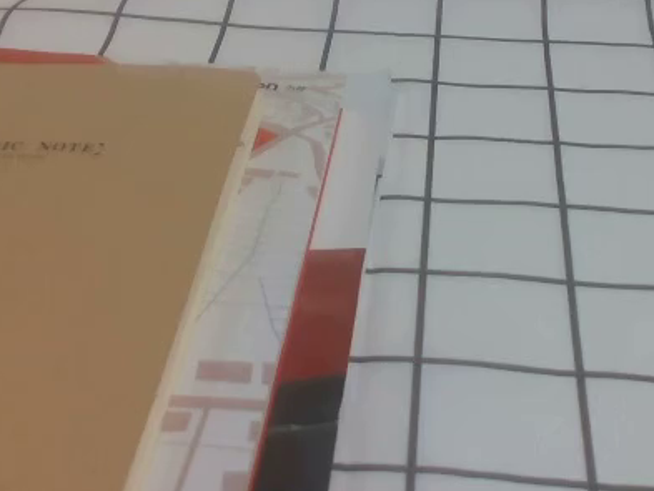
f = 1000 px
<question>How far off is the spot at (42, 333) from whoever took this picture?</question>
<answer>Approximately 27.4 cm.</answer>
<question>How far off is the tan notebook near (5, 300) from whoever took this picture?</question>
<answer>Approximately 28.4 cm.</answer>
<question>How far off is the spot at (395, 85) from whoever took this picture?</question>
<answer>Approximately 40.1 cm.</answer>
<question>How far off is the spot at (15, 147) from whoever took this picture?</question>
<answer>Approximately 33.9 cm.</answer>
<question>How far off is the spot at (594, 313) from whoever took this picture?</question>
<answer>Approximately 30.2 cm.</answer>
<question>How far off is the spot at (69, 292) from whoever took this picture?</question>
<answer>Approximately 28.6 cm.</answer>
